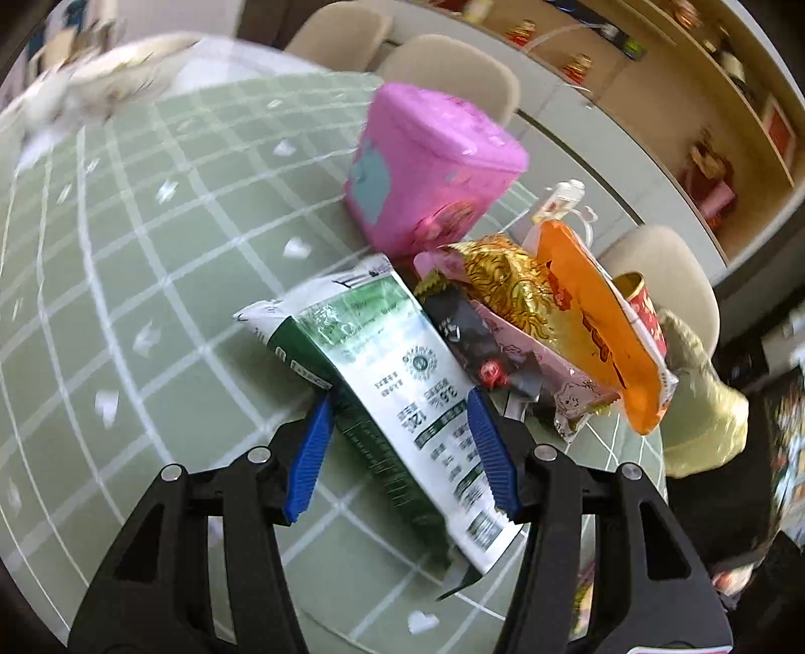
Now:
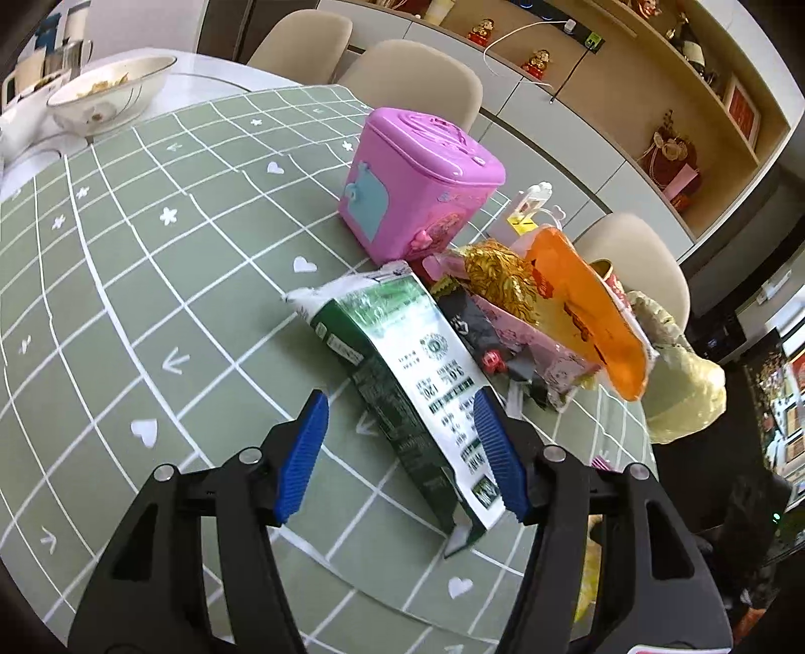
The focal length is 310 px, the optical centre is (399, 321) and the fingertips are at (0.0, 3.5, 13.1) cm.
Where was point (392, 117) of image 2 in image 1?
[402, 91]
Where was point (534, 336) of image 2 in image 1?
[543, 356]
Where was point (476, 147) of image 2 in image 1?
[496, 130]
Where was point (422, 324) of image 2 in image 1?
[405, 337]
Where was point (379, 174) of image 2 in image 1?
[383, 151]
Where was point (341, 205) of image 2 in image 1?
[346, 187]
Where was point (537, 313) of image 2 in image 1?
[551, 327]
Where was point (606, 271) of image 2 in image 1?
[636, 285]
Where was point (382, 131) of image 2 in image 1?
[389, 104]
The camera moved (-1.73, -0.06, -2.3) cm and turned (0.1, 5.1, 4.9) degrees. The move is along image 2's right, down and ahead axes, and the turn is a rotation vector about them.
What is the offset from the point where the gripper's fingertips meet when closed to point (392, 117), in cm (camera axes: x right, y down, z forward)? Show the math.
Match in image 1: (402, 91)
Lens distortion: too large to triangulate
Depth by eye: about 15.2 cm
Right of the camera: about -0.4 cm
Down from the camera: about -11.8 cm
Offset = (right, down, depth) - fingertips = (-0.4, -11.8, 15.2) - (0.0, 3.5, 13.1) = (-0.4, -15.3, 2.1) cm
Is that point where the fingertips would close? no
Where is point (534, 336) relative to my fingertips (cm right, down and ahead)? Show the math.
Match in image 1: (543, 356)
Lens distortion: too large to triangulate
Depth by eye: about 17.0 cm
Right of the camera: about 7.9 cm
Down from the camera: about 0.9 cm
Offset = (right, down, depth) - fingertips = (7.9, 0.9, 17.0) - (0.0, 3.5, 13.1) = (7.9, -2.6, 3.9) cm
Is that point where the fingertips would close? no
